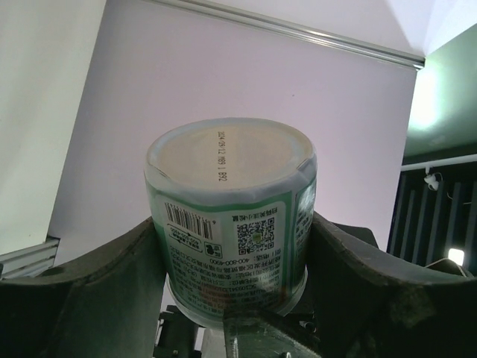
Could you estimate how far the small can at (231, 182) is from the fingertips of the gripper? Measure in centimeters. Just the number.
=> 6.2
